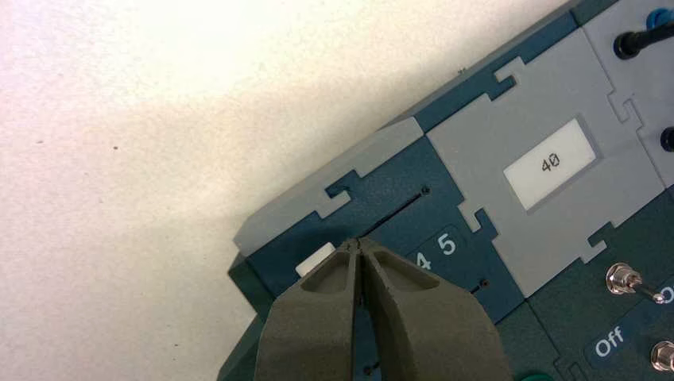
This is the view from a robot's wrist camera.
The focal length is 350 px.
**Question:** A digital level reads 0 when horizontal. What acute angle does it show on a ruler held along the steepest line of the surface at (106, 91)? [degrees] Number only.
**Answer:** 0

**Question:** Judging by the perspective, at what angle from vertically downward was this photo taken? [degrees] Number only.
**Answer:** 10

